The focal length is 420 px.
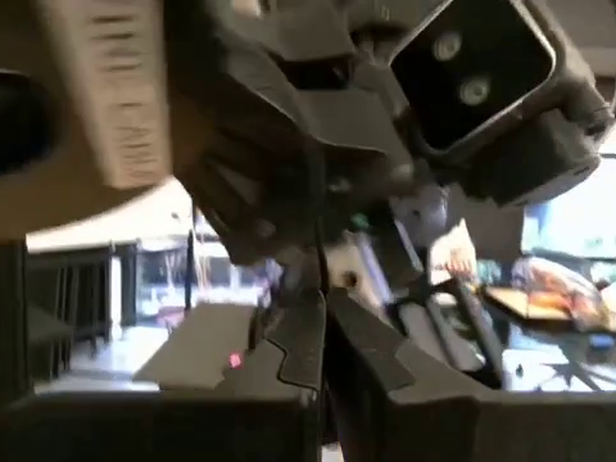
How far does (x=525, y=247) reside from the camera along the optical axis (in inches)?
132.89

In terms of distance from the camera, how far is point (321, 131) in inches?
4.10

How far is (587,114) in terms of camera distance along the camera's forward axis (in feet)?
0.41

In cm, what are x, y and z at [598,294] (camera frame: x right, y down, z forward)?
(138.5, 30.4, 205.0)

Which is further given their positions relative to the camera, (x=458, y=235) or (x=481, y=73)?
(x=458, y=235)

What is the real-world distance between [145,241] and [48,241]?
628 mm

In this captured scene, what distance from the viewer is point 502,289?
236.9 cm

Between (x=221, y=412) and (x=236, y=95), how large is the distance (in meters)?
0.07

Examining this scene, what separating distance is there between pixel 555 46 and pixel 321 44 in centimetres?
6.7

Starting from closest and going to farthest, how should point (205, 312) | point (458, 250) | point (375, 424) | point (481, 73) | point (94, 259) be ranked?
point (375, 424), point (481, 73), point (205, 312), point (94, 259), point (458, 250)

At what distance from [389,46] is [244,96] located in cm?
6.5

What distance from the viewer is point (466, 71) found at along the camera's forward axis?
129mm

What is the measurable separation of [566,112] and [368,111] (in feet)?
0.20

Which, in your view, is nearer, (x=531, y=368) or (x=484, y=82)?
(x=484, y=82)

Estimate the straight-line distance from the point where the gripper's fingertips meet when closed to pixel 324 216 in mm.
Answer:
25

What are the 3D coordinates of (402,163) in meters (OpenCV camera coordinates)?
(0.025, -0.018, 0.111)

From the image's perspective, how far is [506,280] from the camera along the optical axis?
2572 millimetres

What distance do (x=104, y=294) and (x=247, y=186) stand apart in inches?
123.82

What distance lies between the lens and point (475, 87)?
0.13 metres

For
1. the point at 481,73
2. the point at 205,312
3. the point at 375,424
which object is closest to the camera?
the point at 375,424

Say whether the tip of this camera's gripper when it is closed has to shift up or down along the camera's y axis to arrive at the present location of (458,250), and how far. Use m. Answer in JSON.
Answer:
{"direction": "down", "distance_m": 0.127}

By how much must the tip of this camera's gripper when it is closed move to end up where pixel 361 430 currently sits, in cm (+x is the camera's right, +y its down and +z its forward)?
(0.5, 1.5, -3.8)

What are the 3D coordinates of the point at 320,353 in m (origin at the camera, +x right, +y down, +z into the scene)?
(0.002, 0.020, 0.069)

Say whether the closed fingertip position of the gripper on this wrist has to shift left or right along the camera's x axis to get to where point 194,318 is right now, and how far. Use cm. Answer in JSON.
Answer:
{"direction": "left", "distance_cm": 35.4}

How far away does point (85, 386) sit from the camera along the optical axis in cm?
246.8

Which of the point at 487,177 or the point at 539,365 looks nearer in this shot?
the point at 487,177

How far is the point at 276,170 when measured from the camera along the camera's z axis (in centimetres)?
11.4
